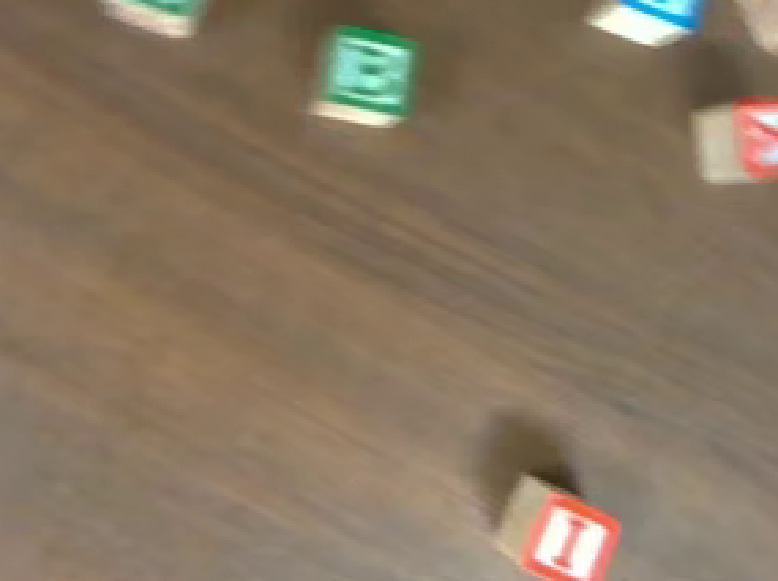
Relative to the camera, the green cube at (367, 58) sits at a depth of 333 mm.
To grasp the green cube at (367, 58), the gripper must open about 34 mm.
